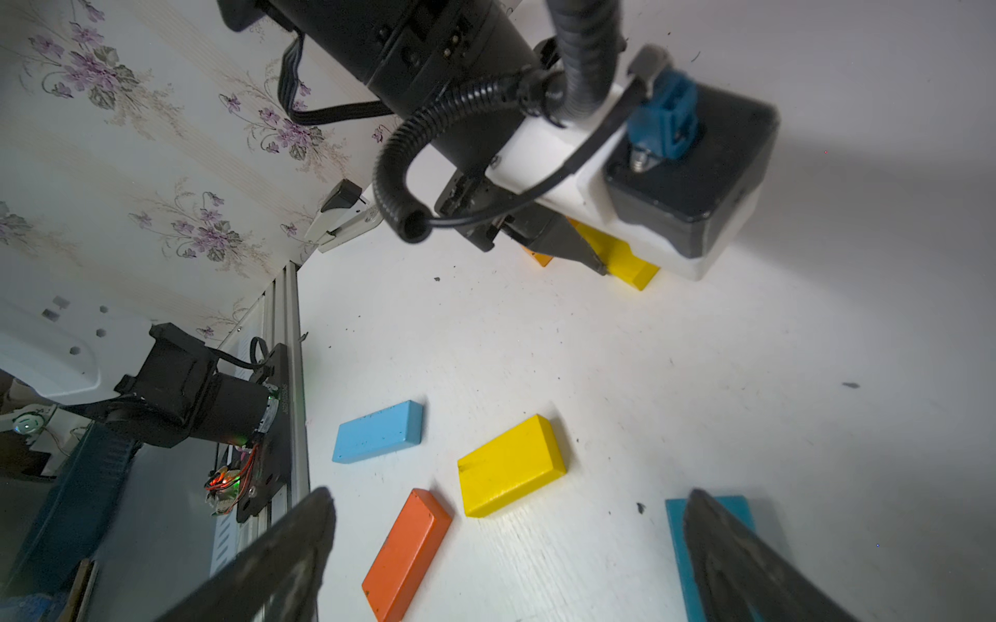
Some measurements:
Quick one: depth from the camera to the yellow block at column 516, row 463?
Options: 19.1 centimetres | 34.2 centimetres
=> 19.1 centimetres
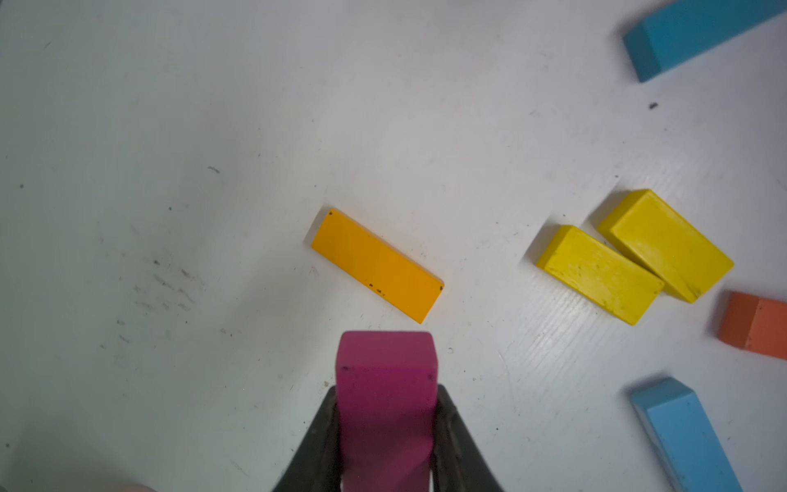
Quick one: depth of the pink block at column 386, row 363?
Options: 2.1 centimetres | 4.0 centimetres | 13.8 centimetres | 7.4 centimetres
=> 7.4 centimetres
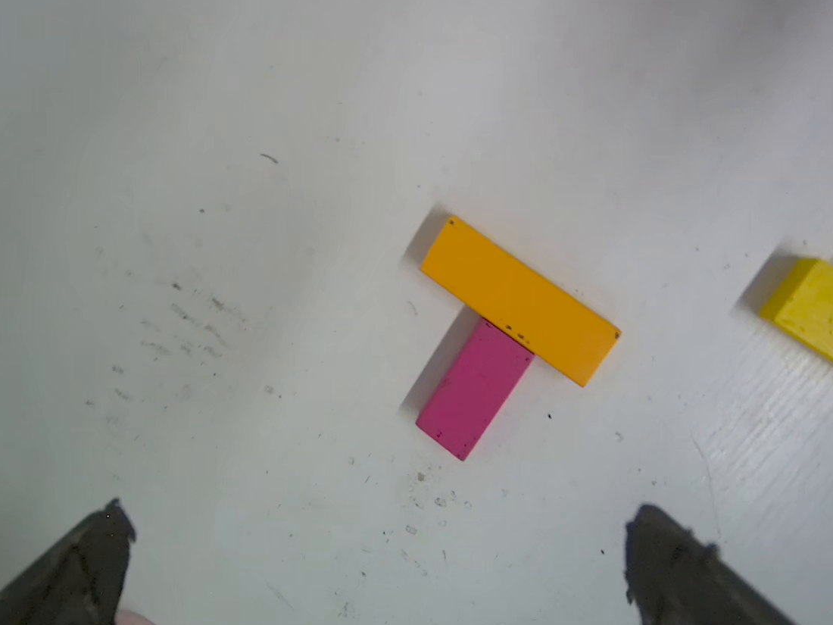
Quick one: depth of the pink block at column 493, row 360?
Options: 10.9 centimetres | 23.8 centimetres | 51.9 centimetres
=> 23.8 centimetres
